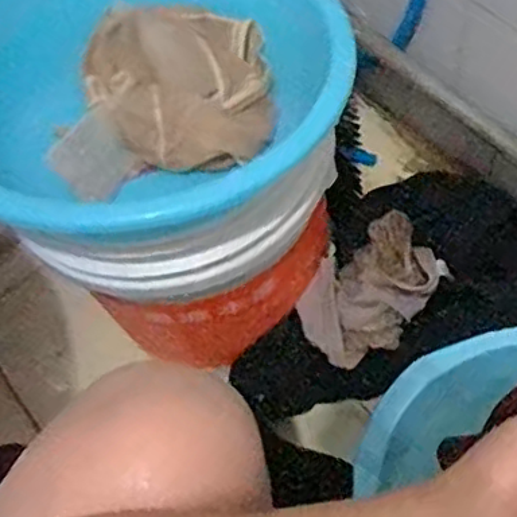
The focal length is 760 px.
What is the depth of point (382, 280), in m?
0.822
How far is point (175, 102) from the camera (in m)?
0.638
